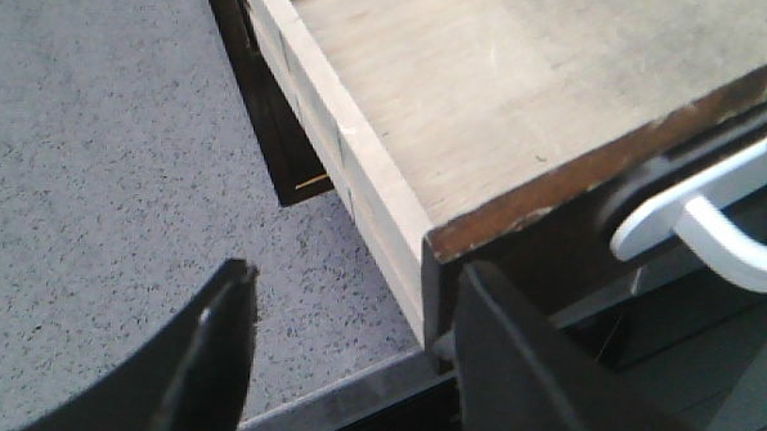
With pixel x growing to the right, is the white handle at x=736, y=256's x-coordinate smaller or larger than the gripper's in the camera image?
larger
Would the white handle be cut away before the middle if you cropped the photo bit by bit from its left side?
no
